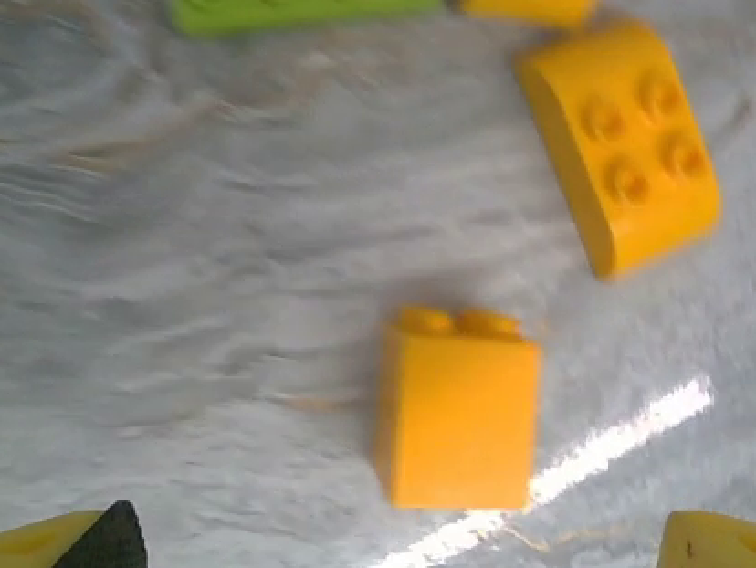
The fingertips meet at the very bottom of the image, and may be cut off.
the orange block located at 459,410 forward separation from the fingertips along the approach axis (millimetres): 62
the orange block located at 459,410 offset from gripper (L/R) (millimetres; use signs: + is left): -14
